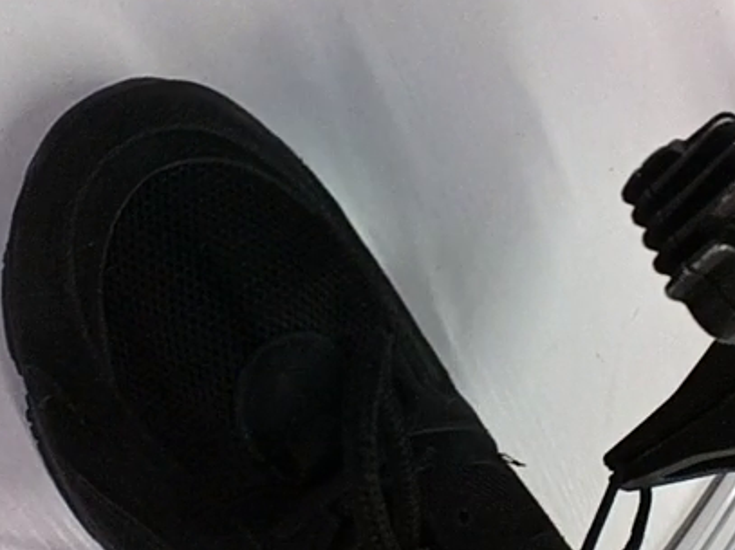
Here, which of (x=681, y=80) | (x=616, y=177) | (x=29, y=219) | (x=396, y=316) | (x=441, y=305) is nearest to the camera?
(x=29, y=219)

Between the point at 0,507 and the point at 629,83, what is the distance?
0.324m

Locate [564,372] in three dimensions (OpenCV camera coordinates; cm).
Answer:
(8.6, 4.3, 25.9)

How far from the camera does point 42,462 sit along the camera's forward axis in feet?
0.501

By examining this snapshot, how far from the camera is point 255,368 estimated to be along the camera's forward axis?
0.115 m

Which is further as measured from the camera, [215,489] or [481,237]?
[481,237]

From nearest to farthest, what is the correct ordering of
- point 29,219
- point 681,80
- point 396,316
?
point 29,219 → point 396,316 → point 681,80

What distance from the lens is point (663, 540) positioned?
0.310 m

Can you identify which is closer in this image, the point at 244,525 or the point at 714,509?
the point at 244,525

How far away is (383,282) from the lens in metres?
0.142

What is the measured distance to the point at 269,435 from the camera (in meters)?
0.116

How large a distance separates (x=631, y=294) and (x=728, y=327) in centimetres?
22.6

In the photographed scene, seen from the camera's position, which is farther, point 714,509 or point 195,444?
point 714,509

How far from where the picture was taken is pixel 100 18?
16.0cm

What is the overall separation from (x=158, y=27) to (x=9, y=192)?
0.215 ft

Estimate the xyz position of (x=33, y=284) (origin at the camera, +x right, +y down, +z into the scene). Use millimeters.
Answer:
(-68, 2, 112)

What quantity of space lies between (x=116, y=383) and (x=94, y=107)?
55mm

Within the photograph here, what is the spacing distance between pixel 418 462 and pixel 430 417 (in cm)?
1.1

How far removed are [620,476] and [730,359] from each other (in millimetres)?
49

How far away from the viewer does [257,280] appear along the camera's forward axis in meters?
0.118

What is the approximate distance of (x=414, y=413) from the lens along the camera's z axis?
0.131 meters

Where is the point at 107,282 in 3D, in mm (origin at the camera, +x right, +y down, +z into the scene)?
(-50, 2, 110)

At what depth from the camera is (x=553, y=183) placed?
0.256 m
